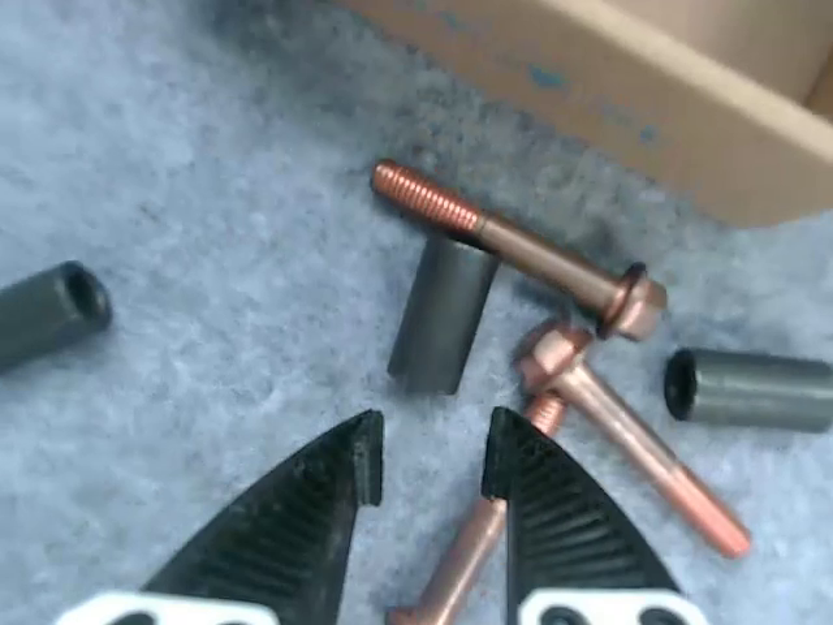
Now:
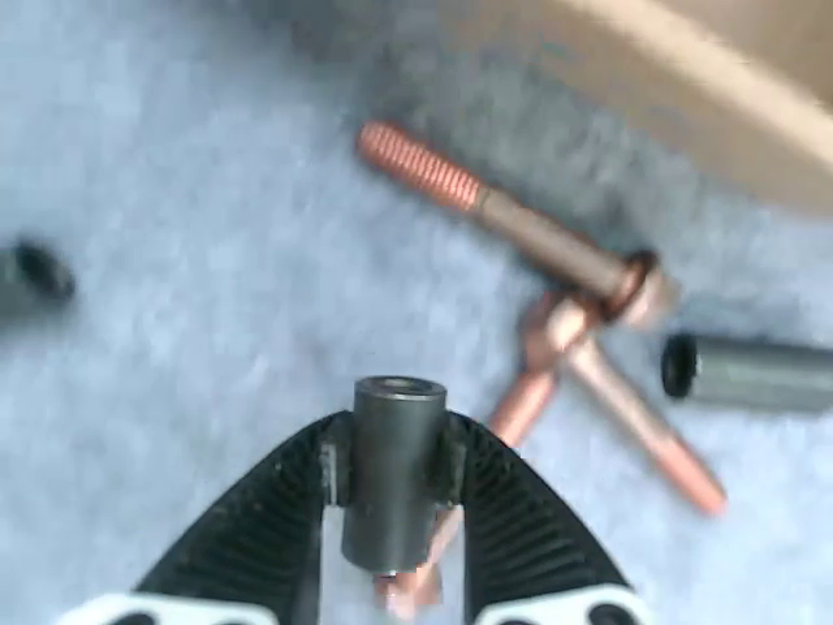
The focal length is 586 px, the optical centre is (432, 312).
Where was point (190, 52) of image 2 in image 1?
[234, 111]
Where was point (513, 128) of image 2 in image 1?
[508, 168]
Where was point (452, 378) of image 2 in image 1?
[462, 402]
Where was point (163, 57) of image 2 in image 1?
[210, 115]
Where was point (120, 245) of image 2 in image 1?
[155, 276]
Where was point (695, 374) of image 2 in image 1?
[696, 390]
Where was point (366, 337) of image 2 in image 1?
[378, 363]
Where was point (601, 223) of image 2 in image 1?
[593, 248]
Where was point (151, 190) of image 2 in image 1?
[189, 226]
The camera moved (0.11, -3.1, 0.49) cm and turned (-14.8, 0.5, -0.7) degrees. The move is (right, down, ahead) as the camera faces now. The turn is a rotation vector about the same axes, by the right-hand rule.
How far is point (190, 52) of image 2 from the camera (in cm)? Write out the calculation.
Match in image 1: (234, 111)
Lens distortion: small
Without the rotation = (234, 111) rotated by (14.8, -0.5, 0.7) degrees = (204, -83)
Disparity in y = -83 - 52 = -135 px
Pixels from centre = -83 - 312 = -395 px
Depth = (focal length * move down - pixels from centre * move ahead) / disparity = (586 * (-3.1) - (-395) * 0.49) / (-135) = (-1816.6 - (-193.55)) / (-135) = -1623.05 / (-135) = 12.0 cm
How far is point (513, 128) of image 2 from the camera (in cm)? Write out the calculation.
Match in image 1: (508, 168)
Lens distortion: small
Without the rotation = (508, 168) rotated by (14.8, -0.5, 0.7) degrees = (513, -6)
Disparity in y = -6 - 128 = -134 px
Pixels from centre = -6 - 312 = -318 px
Depth = (focal length * move down - pixels from centre * move ahead) / disparity = (586 * (-3.1) - (-318) * 0.49) / (-134) = (-1816.6 - (-155.82)) / (-134) = -1660.78 / (-134) = 12.4 cm
